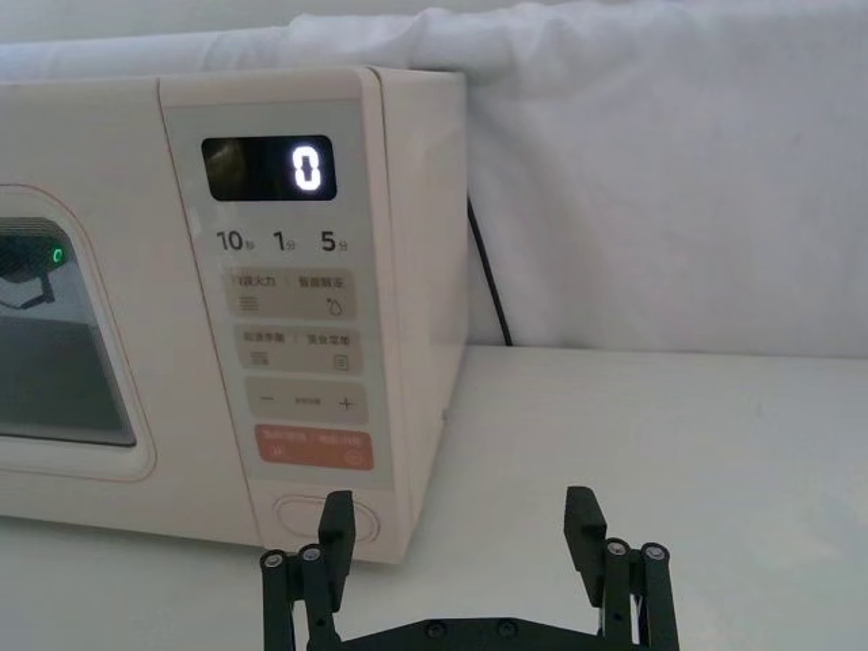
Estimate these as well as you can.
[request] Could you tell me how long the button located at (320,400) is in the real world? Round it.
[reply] 0.06 m.
